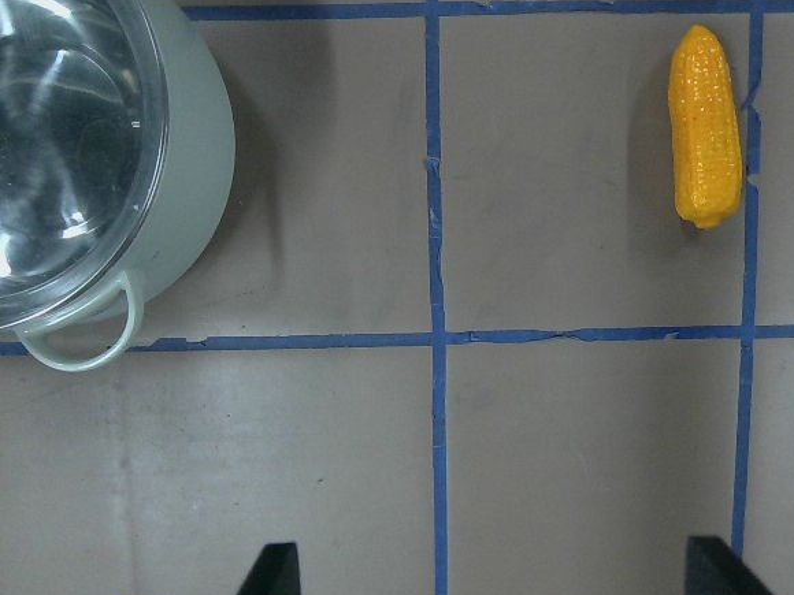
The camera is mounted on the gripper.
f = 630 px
is the corn at [707, 153] over 4 inches wide
Return a boolean.
False
How long is the corn at [707, 153]?
5.5 inches
